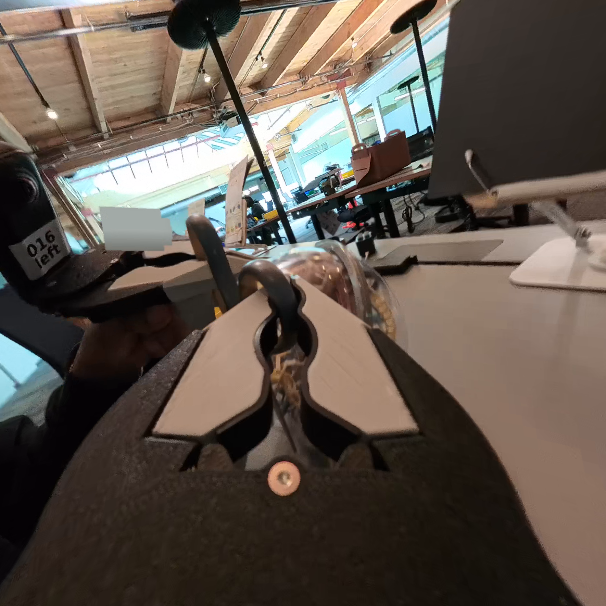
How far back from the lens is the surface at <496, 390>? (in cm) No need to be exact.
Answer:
29 centimetres.
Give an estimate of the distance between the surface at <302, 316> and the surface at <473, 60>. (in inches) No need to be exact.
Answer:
21 inches.
